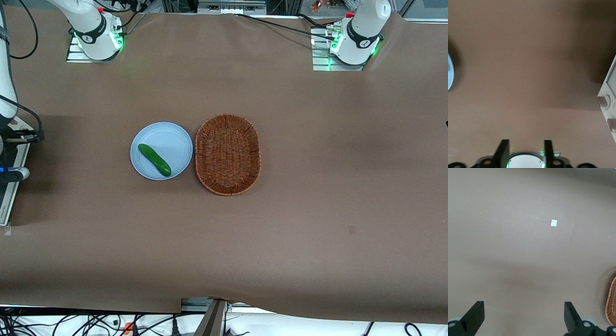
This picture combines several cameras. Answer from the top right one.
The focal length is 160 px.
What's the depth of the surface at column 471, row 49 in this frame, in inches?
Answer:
15.7 in
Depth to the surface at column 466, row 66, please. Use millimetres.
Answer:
425 mm
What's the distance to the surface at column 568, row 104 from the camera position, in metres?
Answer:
0.505 m
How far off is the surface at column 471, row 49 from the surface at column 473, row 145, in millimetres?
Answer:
395 mm
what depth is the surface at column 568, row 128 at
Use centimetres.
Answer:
57.4 cm
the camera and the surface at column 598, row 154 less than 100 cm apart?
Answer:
yes
